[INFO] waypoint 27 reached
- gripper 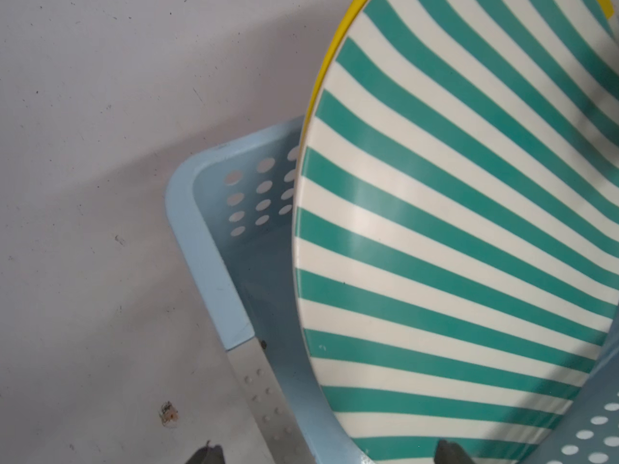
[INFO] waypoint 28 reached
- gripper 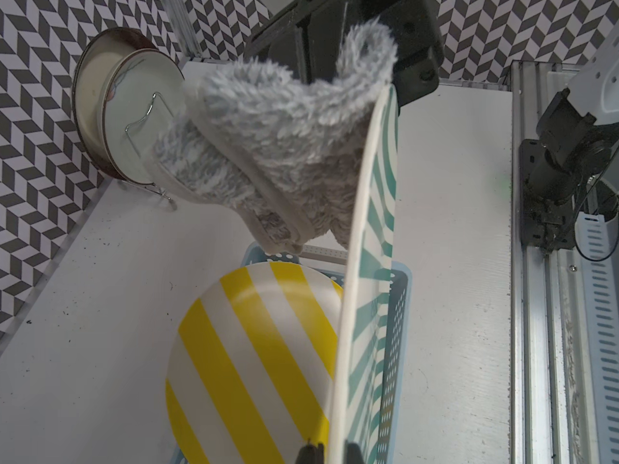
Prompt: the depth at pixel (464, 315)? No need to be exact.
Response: 0.43 meters

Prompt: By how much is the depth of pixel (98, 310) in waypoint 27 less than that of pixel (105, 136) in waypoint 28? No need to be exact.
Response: 0.27 meters

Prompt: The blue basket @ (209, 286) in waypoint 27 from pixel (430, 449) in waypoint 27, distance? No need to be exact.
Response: 0.13 meters

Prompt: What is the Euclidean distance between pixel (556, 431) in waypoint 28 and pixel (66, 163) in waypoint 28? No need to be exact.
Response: 0.78 meters

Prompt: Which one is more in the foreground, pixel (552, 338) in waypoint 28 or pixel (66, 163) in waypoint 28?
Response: pixel (552, 338) in waypoint 28

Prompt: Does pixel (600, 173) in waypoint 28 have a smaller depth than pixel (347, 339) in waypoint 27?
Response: no

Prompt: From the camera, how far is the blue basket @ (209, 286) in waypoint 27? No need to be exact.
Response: 0.11 meters

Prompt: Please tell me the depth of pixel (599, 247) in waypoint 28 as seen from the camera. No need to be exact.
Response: 0.47 meters

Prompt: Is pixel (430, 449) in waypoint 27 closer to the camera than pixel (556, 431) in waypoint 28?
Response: yes

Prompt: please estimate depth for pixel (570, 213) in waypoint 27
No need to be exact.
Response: 0.19 meters

